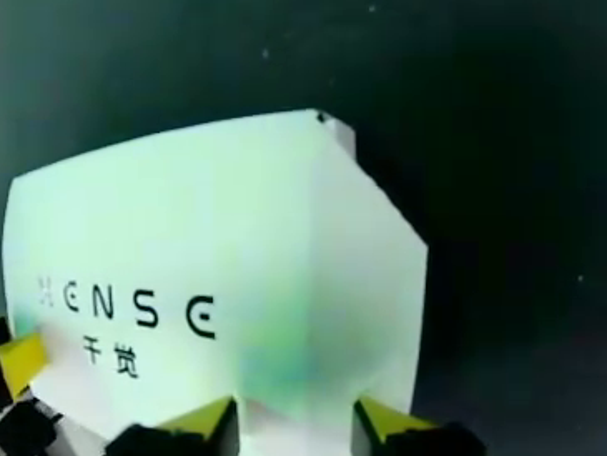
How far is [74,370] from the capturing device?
5.51 inches

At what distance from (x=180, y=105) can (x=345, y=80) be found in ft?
0.262

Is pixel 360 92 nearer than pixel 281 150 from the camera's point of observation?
No

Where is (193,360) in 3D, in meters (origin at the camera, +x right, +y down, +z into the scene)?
(-0.040, 0.047, 0.115)

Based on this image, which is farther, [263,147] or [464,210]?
[464,210]

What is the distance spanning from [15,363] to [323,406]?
15.2 centimetres

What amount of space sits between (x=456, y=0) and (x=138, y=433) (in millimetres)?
191

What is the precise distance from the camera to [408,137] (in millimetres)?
128

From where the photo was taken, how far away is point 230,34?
0.142 m

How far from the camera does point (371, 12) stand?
0.122 metres

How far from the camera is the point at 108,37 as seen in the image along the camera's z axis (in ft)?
0.536

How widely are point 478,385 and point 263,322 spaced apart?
10.7 centimetres

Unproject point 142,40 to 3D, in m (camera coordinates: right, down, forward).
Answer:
(-0.086, -0.105, 0.157)

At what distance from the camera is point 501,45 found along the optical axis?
0.109m

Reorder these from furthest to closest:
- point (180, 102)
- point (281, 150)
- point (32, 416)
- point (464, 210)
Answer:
point (32, 416)
point (180, 102)
point (464, 210)
point (281, 150)

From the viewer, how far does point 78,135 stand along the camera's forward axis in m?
0.182

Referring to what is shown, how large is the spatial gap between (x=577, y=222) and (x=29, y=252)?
267mm

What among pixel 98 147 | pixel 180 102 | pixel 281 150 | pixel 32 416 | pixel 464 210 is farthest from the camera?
pixel 32 416

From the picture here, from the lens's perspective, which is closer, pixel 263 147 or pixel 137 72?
pixel 263 147

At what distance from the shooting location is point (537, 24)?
0.101 meters

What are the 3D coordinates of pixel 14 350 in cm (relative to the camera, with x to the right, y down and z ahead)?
(-14.6, 5.7, 12.2)

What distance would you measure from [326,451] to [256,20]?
0.595 ft

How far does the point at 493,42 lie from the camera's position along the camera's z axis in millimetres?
110
